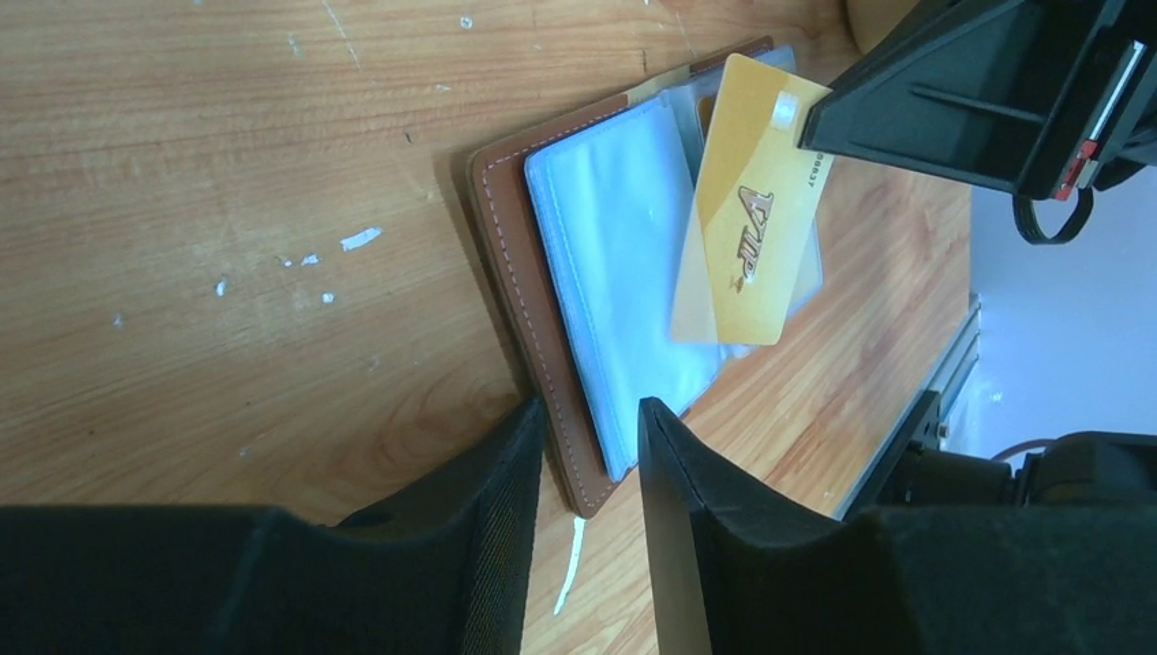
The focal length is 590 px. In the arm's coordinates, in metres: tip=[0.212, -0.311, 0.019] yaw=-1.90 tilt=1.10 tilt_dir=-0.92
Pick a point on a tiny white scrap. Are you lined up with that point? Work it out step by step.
Tiny white scrap: at (371, 232)
Going straight down, the gripper lands at: (582, 406)
Offset right in the image: about -0.052 m
Offset up in the image: about 0.038 m
Image right, in the arm's axes = (cos(yaw), sin(yaw)) = (cos(-1.90), sin(-1.90)) = (-0.323, -0.946)
Image up, in the arm's axes = (-sin(yaw), cos(yaw)) = (0.946, -0.323)
Move = offset right * image right + offset up * image up = -0.052 * (-0.323, -0.946) + 0.038 * (0.946, -0.323) = (0.053, 0.037) m
Target = tip + move = (0.212, -0.311) + (0.053, 0.037) = (0.265, -0.274) m
Length of the move = sqrt(0.053^2 + 0.037^2) = 0.065 m
Lined up (within 0.02 m)? 0.065 >= 0.02, so no
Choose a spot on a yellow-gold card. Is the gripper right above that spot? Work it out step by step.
Yellow-gold card: at (760, 176)
Going straight down, the gripper lands at: (582, 406)
Offset right in the image: about 0.065 m
Offset up in the image: about 0.068 m
Image right, in the arm's axes = (cos(yaw), sin(yaw)) = (cos(-1.90), sin(-1.90)) = (-0.323, -0.946)
Image up, in the arm's axes = (-sin(yaw), cos(yaw)) = (0.946, -0.323)
Move = offset right * image right + offset up * image up = 0.065 * (-0.323, -0.946) + 0.068 * (0.946, -0.323) = (0.043, -0.083) m
Target = tip + move = (0.212, -0.311) + (0.043, -0.083) = (0.255, -0.394) m
Length of the move = sqrt(0.043^2 + (-0.083)^2) = 0.093 m
Lined up (within 0.02 m)? 0.093 >= 0.02, so no
